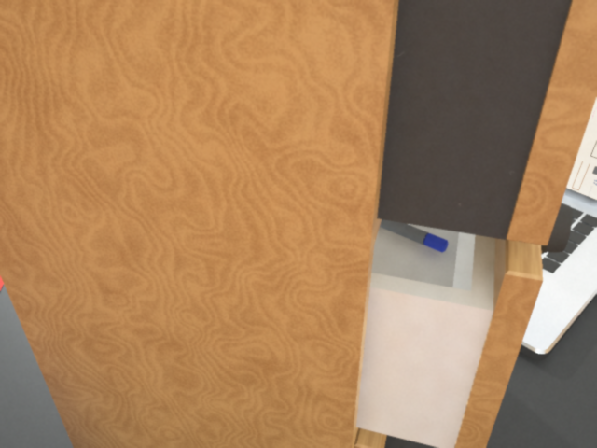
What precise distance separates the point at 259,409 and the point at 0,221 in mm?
131

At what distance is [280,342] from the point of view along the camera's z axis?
8.70 inches

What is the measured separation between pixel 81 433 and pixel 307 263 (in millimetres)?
197

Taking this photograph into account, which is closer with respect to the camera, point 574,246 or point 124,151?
point 124,151

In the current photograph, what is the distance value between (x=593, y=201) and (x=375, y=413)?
0.456 m

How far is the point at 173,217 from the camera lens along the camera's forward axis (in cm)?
19.8

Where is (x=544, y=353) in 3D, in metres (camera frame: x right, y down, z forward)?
(0.193, 0.101, 0.453)

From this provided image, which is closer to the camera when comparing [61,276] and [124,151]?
[124,151]

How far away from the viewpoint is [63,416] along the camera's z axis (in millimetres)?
307

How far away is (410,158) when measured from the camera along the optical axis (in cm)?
17.7

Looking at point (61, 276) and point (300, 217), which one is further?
point (61, 276)

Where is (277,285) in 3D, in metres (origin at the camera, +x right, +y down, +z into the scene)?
(-0.007, 0.021, 0.203)

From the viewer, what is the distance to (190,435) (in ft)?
0.924

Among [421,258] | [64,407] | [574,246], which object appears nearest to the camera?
[64,407]

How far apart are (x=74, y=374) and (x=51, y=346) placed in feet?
0.063

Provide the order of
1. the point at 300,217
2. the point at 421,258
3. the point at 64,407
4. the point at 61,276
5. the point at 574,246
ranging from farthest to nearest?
the point at 574,246
the point at 421,258
the point at 64,407
the point at 61,276
the point at 300,217

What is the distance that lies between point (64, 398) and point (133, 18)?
0.213 meters

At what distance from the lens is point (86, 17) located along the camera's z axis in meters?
0.161

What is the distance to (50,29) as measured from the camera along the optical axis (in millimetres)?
167

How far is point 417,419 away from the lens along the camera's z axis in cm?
25.1

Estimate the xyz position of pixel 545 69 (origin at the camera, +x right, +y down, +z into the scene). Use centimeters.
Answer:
(6.4, -4.0, 15.1)

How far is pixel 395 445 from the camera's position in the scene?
15.80 inches
